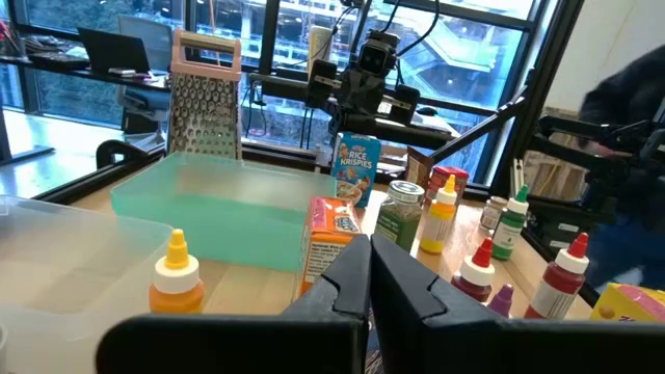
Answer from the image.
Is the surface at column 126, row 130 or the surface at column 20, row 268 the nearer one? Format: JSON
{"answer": "surface at column 20, row 268"}
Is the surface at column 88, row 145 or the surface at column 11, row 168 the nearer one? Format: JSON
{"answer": "surface at column 11, row 168"}
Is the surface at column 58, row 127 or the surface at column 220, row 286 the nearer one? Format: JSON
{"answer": "surface at column 220, row 286"}
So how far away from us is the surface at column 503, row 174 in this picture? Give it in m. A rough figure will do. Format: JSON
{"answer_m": 0.7}
